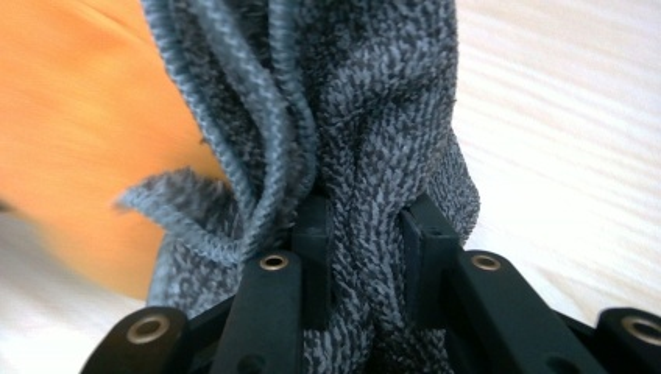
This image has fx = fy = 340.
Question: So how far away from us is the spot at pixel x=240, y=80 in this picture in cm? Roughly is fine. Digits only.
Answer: 7

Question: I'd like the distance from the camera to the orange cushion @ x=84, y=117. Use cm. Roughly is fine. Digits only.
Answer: 18

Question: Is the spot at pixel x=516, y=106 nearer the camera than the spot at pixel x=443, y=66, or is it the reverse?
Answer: spot at pixel x=443, y=66

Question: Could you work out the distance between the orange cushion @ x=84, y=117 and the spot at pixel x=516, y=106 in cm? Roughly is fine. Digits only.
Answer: 25

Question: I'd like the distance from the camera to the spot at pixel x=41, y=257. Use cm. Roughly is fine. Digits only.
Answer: 17

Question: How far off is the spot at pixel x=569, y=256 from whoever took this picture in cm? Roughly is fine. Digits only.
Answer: 17

